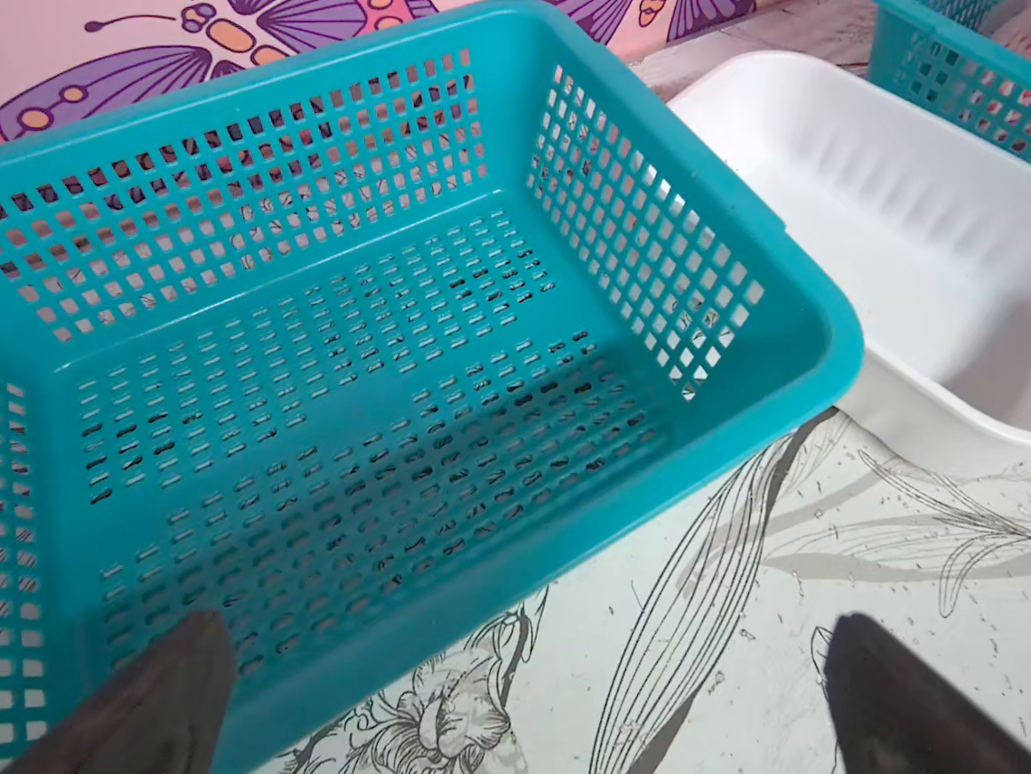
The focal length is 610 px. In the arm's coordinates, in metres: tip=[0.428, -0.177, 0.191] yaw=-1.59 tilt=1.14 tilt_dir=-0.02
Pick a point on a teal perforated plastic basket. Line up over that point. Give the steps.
Teal perforated plastic basket: at (298, 348)
Where the gripper would land: (528, 750)
Gap right in the image ≈ -0.125 m
Gap up in the image ≈ 0.169 m
Image right, in the arm's axes = (cos(yaw), sin(yaw)) = (cos(-1.59), sin(-1.59)) = (-0.019, -1.000)
Image up, in the arm's axes = (-sin(yaw), cos(yaw)) = (1.000, -0.019)
Move = gap right × image right + gap up × image up = -0.125 × (-0.019, -1.000) + 0.169 × (1.000, -0.019) = (0.171, 0.122) m
New position = tip + move = (0.428, -0.177) + (0.171, 0.122) = (0.599, -0.055) m
Distance to move = √(0.171² + 0.122²) = 0.210 m
Lined up before moving (within 0.02 m)? 0.210 ≥ 0.02, so no
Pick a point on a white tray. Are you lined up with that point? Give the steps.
White tray: at (1008, 292)
Where the gripper would land: (528, 750)
Gap right in the image ≈ 0.276 m
Gap up in the image ≈ 0.203 m
Image right, in the arm's axes = (cos(yaw), sin(yaw)) = (cos(-1.59), sin(-1.59)) = (-0.019, -1.000)
Image up, in the arm's axes = (-sin(yaw), cos(yaw)) = (1.000, -0.019)
Move = gap right × image right + gap up × image up = 0.276 × (-0.019, -1.000) + 0.203 × (1.000, -0.019) = (0.198, -0.280) m
New position = tip + move = (0.428, -0.177) + (0.198, -0.280) = (0.626, -0.457) m
Distance to move = √(0.198² + (-0.280)²) = 0.343 m
Lined up (within 0.02 m)? 0.343 ≥ 0.02, so no
